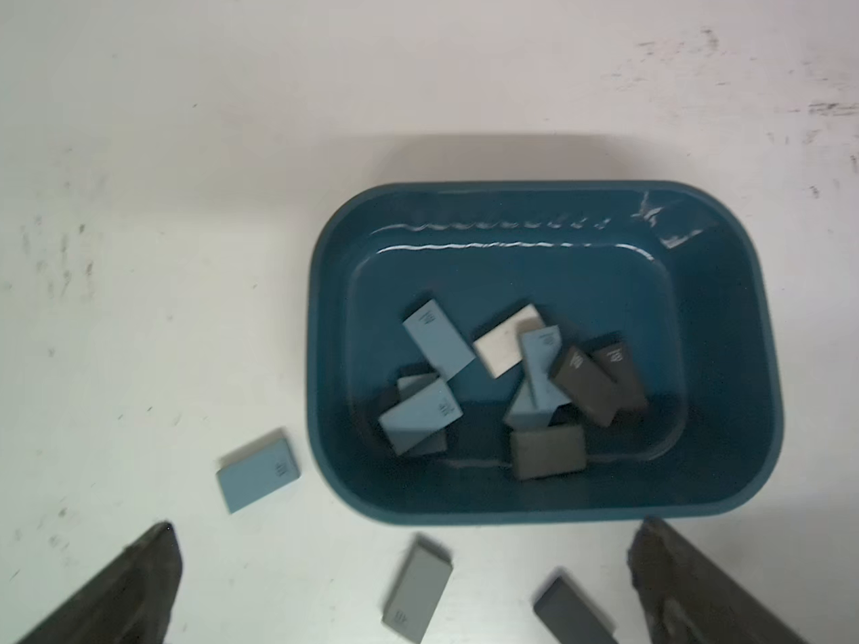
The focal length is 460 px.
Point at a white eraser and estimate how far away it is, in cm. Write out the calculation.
Position in the image: (499, 344)
Edge pixels: (483, 362), (541, 319)
Span in pixels = √((541 − 483)² + (362 − 319)²) = 72 px
Physical span ≈ 4.6 cm
Distance from the camera = focal length × physical span / span in pixels = 460 × 4.6 / 72 = 29.4 cm
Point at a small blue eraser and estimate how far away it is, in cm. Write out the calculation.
Position in the image: (431, 330)
Edge pixels: (417, 311), (460, 370)
Span in pixels = √((460 − 417)² + (370 − 311)²) = 73 px
Physical span ≈ 4.4 cm
Distance from the camera = focal length × physical span / span in pixels = 460 × 4.4 / 73 = 27.7 cm
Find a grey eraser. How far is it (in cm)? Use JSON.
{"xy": [423, 581], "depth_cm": 26.7}
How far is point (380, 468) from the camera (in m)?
0.28
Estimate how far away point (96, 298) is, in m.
0.30
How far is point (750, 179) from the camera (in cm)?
32.8
